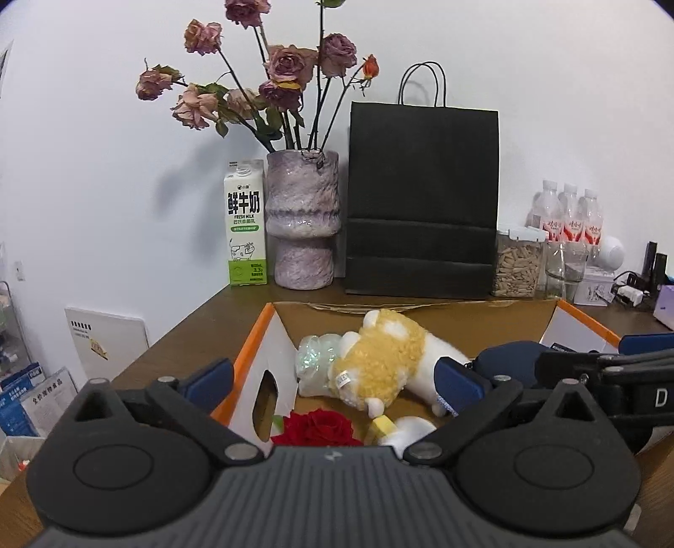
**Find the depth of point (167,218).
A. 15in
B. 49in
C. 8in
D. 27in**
D.

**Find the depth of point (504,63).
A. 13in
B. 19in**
B.

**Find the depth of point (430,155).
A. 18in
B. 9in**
A.

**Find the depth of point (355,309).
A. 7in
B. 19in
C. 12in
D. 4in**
C.

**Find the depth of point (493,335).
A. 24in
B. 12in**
B.

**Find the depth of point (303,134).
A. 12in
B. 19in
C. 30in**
B.

